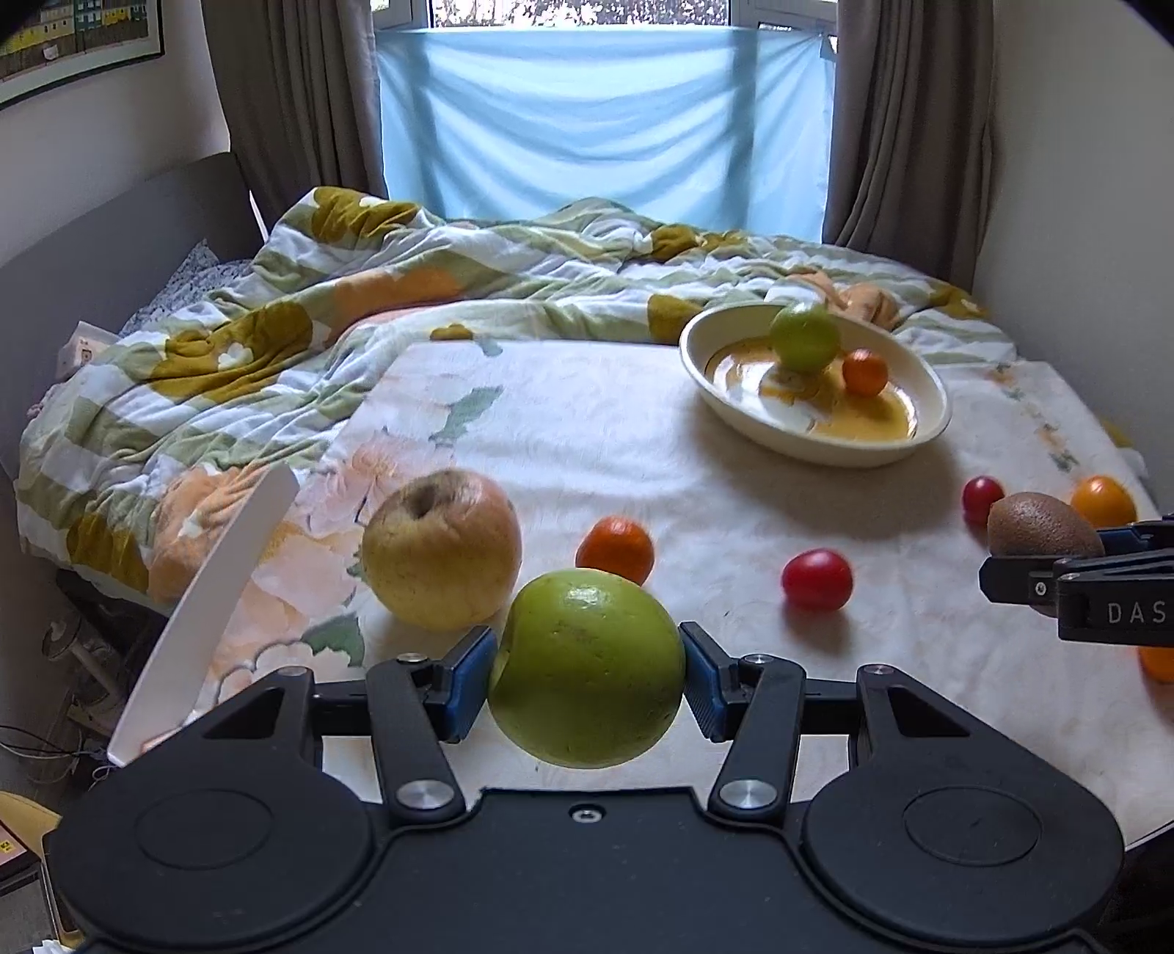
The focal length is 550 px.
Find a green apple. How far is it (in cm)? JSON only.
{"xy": [588, 667], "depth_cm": 11.1}
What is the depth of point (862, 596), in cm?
24.5
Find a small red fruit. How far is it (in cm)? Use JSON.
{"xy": [817, 581], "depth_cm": 23.0}
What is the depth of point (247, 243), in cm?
122.8
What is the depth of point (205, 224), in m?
1.052
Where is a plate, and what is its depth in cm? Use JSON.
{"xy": [748, 412], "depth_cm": 29.6}
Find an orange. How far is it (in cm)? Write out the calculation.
Location: (617, 544)
Edges: (584, 537), (653, 557)
Size in pixels = sqrt((653 - 584)^2 + (557 - 537)^2) = 72 px
True size ≈ 3.1 cm
Depth = focal length * true size / size in pixels = 550 * 3.1 / 72 = 23.7 cm
